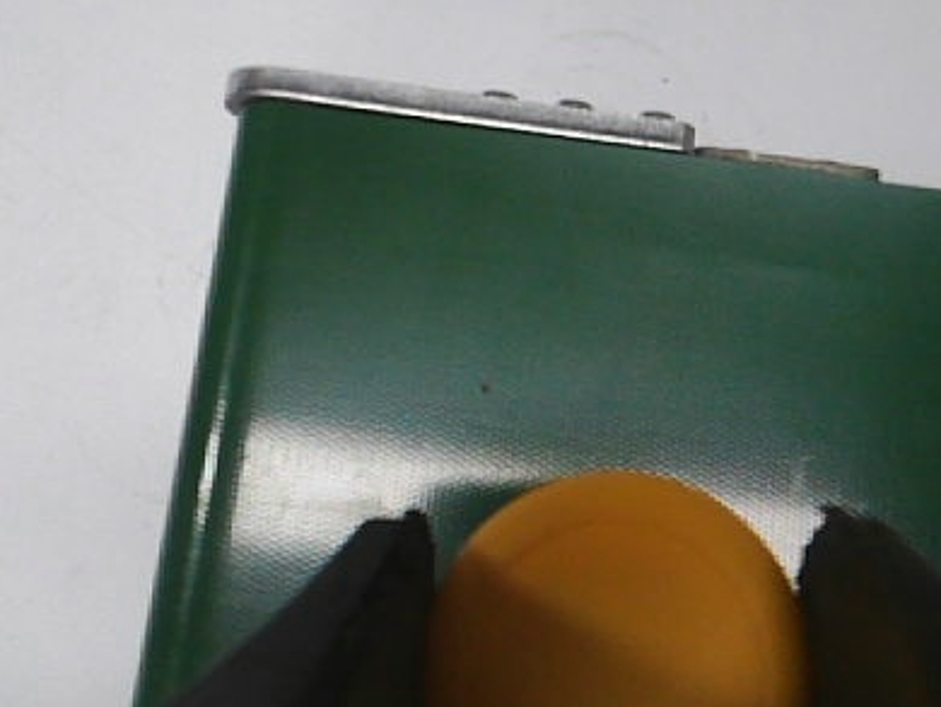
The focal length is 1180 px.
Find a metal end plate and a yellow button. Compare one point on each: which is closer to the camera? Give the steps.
Metal end plate: pixel (491, 109), depth ≈ 20.3 cm
Yellow button: pixel (614, 688), depth ≈ 11.8 cm
Comparison: 11.8 < 20.3
Closer to the camera: yellow button
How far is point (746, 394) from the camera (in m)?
0.199
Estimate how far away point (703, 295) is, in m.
0.201
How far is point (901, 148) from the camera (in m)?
0.279
